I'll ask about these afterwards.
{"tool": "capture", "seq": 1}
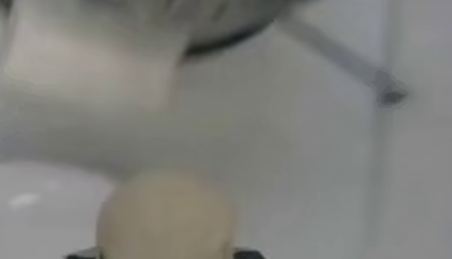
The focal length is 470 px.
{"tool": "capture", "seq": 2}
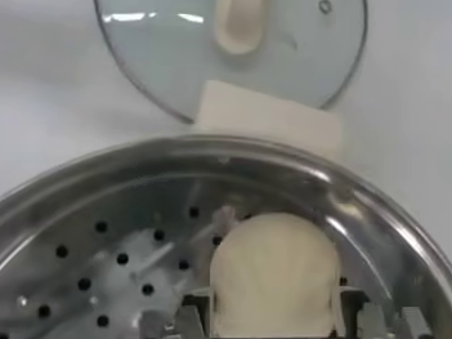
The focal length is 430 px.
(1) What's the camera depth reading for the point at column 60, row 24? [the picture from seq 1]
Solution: 8.2 inches
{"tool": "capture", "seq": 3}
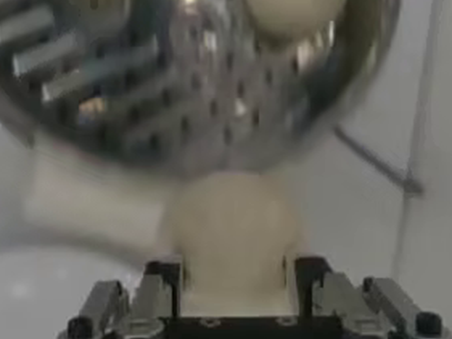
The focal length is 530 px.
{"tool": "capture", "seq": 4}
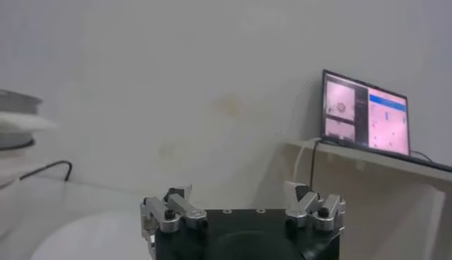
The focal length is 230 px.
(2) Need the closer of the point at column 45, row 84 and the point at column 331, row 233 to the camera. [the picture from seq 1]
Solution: the point at column 45, row 84
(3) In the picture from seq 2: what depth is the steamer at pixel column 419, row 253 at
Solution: 8.5 inches
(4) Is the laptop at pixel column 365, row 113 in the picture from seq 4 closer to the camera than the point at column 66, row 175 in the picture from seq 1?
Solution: no
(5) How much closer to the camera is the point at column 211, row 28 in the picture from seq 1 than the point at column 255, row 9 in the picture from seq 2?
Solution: 4.6 inches
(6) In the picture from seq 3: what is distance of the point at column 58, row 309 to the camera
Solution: 18.3 inches
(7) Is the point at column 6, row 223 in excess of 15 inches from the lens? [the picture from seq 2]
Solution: no
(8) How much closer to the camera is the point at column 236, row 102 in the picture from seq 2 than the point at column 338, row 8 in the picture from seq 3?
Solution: 3.9 inches
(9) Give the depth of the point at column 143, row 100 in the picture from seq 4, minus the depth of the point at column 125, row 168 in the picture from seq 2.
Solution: 17.7 inches
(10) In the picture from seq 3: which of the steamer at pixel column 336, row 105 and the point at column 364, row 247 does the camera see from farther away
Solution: the point at column 364, row 247
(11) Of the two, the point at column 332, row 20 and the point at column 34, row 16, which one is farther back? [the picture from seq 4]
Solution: the point at column 332, row 20
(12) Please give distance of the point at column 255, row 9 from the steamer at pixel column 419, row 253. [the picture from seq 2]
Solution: 10.7 inches
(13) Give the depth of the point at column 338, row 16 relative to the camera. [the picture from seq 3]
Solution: 14.9 inches
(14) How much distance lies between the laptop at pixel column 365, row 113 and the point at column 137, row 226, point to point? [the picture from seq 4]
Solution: 30.1 inches
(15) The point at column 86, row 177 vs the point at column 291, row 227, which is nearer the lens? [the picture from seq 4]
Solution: the point at column 291, row 227
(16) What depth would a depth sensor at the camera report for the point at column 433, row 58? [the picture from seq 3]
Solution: 23.9 inches
